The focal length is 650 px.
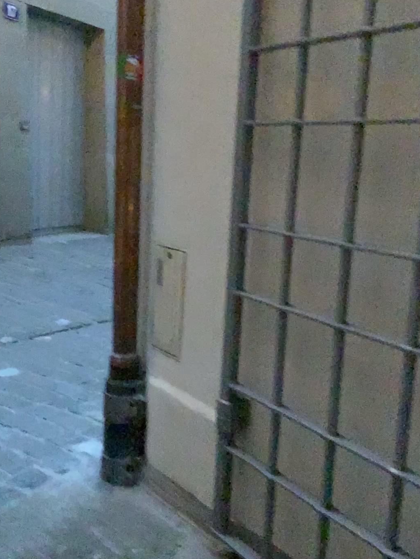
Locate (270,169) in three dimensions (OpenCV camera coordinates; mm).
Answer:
(128, -234, 1375)

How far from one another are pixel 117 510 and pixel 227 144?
3.30 feet

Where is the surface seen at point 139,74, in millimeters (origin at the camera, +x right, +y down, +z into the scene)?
(-187, -540, 1696)

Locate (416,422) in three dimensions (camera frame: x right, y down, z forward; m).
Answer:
(0.36, 0.25, 1.16)

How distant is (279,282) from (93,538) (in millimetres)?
814

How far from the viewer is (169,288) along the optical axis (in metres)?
1.79

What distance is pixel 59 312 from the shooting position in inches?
160

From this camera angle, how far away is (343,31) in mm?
1215

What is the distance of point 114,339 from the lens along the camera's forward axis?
1.84m

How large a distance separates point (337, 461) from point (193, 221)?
687 millimetres

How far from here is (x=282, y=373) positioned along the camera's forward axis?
1433 mm

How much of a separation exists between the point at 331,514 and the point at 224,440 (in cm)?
39

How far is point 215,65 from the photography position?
1546mm

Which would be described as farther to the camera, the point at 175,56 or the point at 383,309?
the point at 175,56

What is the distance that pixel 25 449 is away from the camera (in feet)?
6.82

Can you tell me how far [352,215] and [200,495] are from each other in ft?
2.90

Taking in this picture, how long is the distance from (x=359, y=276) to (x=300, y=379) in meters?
0.29

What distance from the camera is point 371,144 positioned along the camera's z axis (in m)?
1.18

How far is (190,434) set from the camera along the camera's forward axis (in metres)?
1.72
